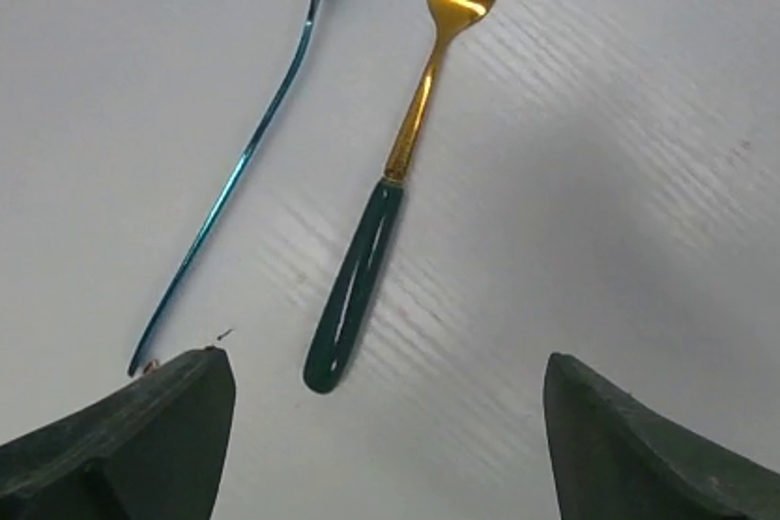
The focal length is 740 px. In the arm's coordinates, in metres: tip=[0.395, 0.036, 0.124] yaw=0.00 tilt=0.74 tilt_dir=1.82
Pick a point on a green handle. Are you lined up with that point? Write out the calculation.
Green handle: pixel (360, 277)
Spot straight below the gripper: (466, 275)
Gap right in the picture ≈ -0.037 m
Gap up in the picture ≈ -0.001 m
Picture right, in the arm's axes = (cos(yaw), sin(yaw)) = (cos(0.00), sin(0.00)) = (1.000, 0.000)
Picture up, in the arm's axes = (-sin(yaw), cos(yaw)) = (0.000, 1.000)
Move = gap right × picture right + gap up × picture up = -0.037 × (1.000, 0.000) + (-0.001) × (0.000, 1.000) = (-0.037, -0.001) m
Target = tip + move = (0.395, 0.036) + (-0.037, -0.001) = (0.358, 0.035) m
Length of the move = √((-0.037)² + (-0.001)²) = 0.037 m
Lined up (within 0.02 m)? 0.037 ≥ 0.02, so no
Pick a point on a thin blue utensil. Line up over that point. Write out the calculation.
Thin blue utensil: pixel (260, 137)
Spot straight below the gripper: (466, 275)
Gap right in the picture ≈ -0.074 m
Gap up in the picture ≈ 0.048 m
Picture right, in the arm's axes = (cos(yaw), sin(yaw)) = (cos(0.00), sin(0.00)) = (1.000, 0.000)
Picture up, in the arm's axes = (-sin(yaw), cos(yaw)) = (0.000, 1.000)
Move = gap right × picture right + gap up × picture up = -0.074 × (1.000, 0.000) + 0.048 × (0.000, 1.000) = (-0.074, 0.048) m
Target = tip + move = (0.395, 0.036) + (-0.074, 0.048) = (0.321, 0.084) m
Length of the move = √((-0.074)² + 0.048²) = 0.088 m
Already lined up (within 0.02 m)? 0.088 ≥ 0.02, so no
